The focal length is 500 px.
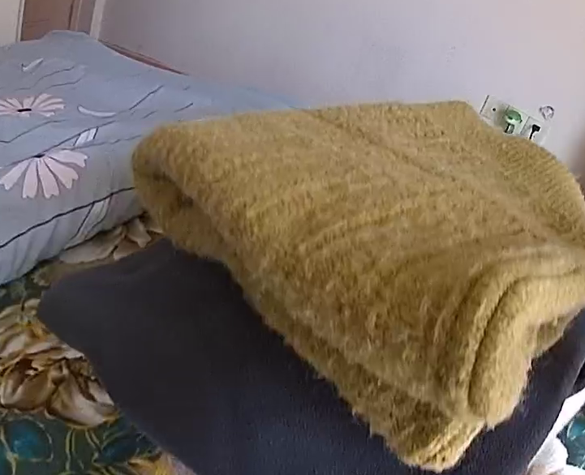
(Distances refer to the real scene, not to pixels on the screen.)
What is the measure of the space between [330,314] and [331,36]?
84.09 inches

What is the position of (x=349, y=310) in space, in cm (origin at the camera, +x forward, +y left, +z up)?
(13.6, -1.6, -2.0)

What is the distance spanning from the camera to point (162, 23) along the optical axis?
2751 millimetres

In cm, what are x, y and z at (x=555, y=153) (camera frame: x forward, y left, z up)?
(160.3, -91.1, 34.1)

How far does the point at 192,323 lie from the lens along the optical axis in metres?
0.196

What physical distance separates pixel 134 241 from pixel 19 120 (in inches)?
15.06

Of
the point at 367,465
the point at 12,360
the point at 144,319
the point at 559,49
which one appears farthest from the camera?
the point at 559,49

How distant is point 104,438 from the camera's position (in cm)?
35.8

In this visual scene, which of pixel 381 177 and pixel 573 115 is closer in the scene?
pixel 381 177

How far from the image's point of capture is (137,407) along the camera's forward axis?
177mm

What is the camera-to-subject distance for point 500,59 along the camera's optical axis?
64.45 inches

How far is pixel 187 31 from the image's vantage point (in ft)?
8.626

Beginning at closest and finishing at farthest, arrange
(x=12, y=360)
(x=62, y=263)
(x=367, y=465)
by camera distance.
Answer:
(x=367, y=465) < (x=12, y=360) < (x=62, y=263)

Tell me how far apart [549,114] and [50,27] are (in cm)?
326.4

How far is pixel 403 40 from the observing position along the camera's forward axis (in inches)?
73.24

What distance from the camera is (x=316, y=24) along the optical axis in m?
2.101

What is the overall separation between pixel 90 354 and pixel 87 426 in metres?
0.210

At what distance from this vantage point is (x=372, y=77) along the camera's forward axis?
2000 mm

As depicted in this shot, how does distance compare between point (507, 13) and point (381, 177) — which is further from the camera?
point (507, 13)

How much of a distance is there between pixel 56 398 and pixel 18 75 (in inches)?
33.37

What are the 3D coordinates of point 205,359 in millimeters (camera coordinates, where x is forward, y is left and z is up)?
(182, 33, -44)

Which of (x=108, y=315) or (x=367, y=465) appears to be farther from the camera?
(x=108, y=315)

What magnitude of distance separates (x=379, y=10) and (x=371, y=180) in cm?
194.7
